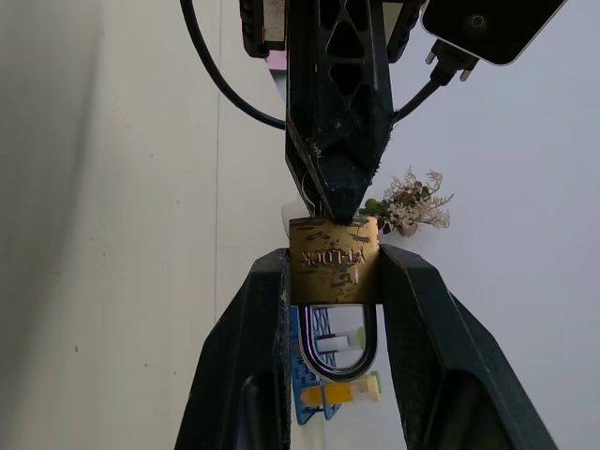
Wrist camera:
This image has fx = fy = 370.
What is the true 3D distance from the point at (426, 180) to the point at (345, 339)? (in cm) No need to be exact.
44 centimetres
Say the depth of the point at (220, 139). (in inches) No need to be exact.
18 inches
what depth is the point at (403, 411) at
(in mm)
75 millimetres
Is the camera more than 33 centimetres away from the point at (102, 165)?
No
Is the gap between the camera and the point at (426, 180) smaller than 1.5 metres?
Yes
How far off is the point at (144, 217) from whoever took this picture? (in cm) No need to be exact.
27 centimetres
